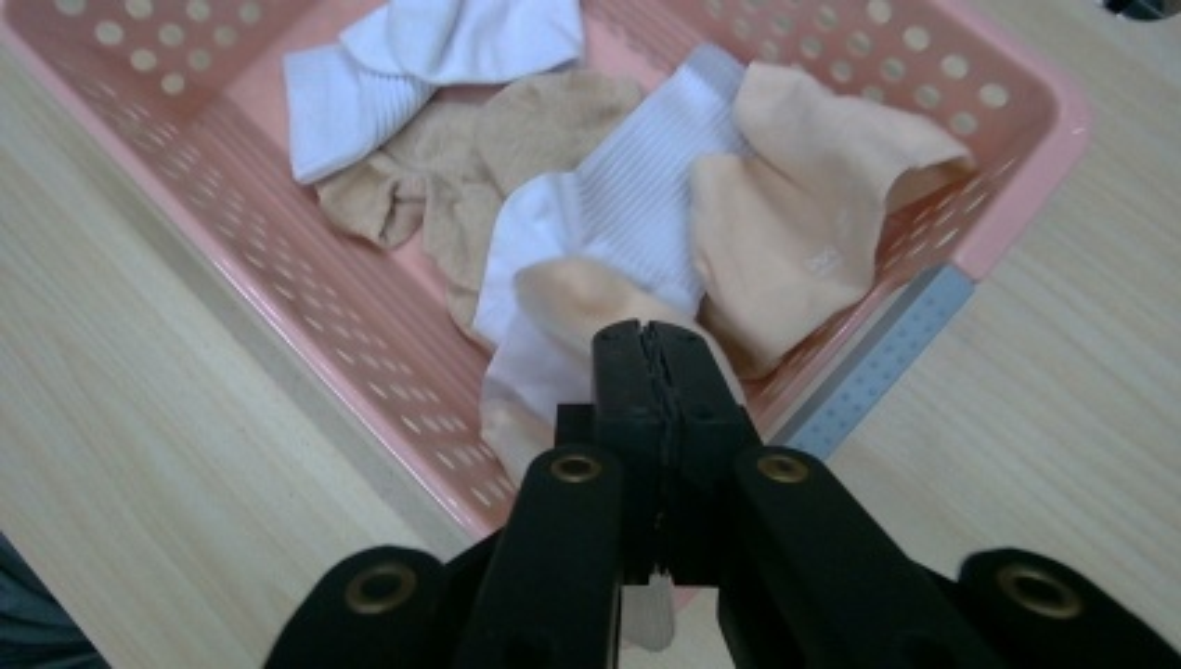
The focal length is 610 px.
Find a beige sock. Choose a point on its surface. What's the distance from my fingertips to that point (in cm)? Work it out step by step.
Where the fingertips would meet: pixel (637, 369), depth ≈ 11.2 cm
Beige sock: pixel (853, 157), depth ≈ 19.1 cm
Ahead = object depth - fingertip depth = 19.1 - 11.2 = 7.9 cm
Right of the fingertips ≈ 7.5 cm
Down from the fingertips ≈ -6.2 cm
Total distance = √(ahead² + right² + down²) = √(7.9² + 7.5² + (-6.2)²) = 12.5 cm
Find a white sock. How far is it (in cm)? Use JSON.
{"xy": [605, 213], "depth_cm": 23.2}
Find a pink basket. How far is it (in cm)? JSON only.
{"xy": [157, 68], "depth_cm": 24.7}
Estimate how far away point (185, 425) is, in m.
0.255
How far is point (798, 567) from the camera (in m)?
0.056
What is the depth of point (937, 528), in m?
0.233
